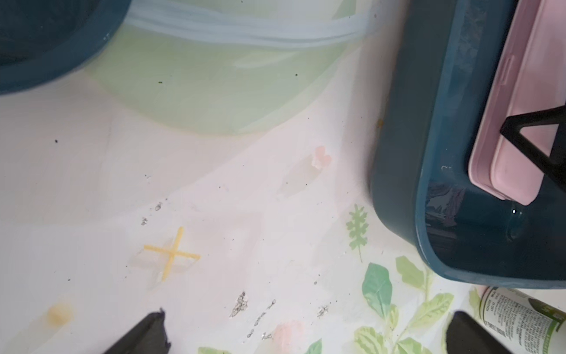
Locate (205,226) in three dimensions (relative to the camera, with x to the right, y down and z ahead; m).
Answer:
(-0.048, 0.029, 0.194)

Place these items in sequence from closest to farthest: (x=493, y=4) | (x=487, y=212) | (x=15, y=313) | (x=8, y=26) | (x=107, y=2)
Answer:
(x=107, y=2)
(x=8, y=26)
(x=15, y=313)
(x=493, y=4)
(x=487, y=212)

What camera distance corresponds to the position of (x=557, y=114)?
19.9cm

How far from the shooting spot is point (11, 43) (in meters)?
0.149

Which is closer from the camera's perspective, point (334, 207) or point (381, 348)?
point (334, 207)

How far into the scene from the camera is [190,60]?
17.7cm

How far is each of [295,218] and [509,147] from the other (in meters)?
0.200

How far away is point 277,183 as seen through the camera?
20.6cm

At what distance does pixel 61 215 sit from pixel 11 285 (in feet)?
0.130

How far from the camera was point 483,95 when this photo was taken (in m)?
0.263

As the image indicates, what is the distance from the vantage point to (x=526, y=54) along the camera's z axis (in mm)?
235

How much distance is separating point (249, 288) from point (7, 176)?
0.144 meters

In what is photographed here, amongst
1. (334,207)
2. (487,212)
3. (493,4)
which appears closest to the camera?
(334,207)

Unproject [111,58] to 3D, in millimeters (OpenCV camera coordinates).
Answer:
(-92, -60, 165)

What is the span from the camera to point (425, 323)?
277mm

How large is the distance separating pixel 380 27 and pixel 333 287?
0.642 feet

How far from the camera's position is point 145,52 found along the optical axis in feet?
0.557

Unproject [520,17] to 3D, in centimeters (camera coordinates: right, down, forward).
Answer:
(22.3, -14.1, 24.7)

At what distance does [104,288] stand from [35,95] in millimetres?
103

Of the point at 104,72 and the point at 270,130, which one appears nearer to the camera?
the point at 104,72

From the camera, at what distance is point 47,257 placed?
0.169 meters

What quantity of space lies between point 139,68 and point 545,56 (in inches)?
13.15

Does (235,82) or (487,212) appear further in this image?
(487,212)
